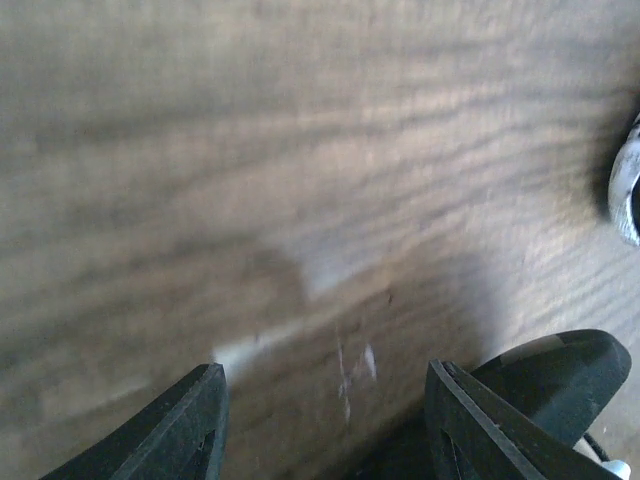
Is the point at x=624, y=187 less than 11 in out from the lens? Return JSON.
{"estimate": true}
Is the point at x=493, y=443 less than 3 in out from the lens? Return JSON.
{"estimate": true}
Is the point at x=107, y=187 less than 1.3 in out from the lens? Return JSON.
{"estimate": false}
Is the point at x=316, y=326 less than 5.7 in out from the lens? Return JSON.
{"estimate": true}
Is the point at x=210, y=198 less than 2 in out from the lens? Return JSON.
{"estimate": false}
